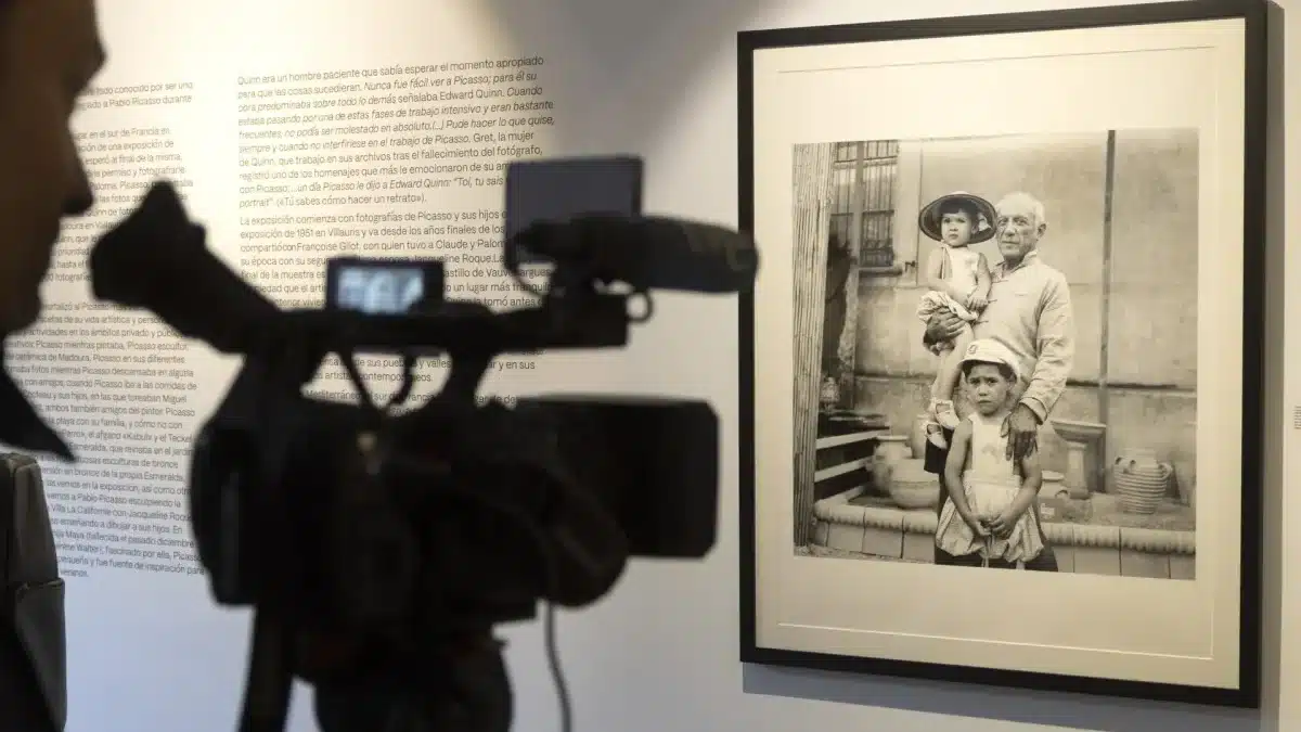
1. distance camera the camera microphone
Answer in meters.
1.58 m
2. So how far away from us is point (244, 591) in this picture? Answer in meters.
1.53 m
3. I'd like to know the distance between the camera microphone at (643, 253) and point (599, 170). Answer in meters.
0.10 m
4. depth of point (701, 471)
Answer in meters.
1.65 m
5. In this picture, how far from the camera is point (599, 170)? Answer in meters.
1.63 m
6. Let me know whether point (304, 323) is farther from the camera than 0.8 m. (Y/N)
Y
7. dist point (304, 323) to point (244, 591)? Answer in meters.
0.23 m
